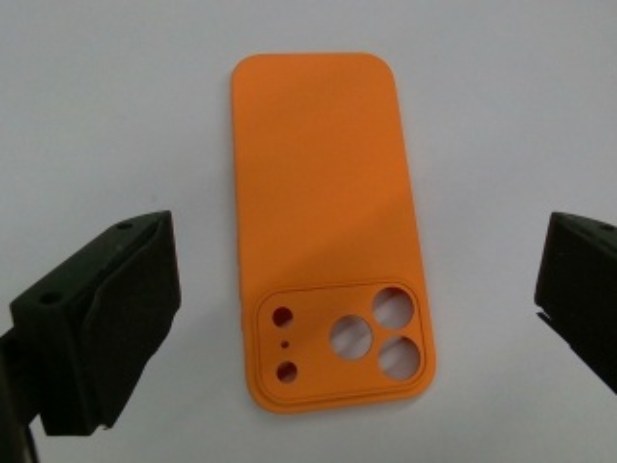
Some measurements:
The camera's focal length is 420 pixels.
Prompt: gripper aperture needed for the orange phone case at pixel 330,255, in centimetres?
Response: around 7.4 centimetres

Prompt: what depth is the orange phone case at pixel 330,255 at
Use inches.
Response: around 6.7 inches

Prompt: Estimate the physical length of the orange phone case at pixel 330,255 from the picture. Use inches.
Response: around 6.0 inches

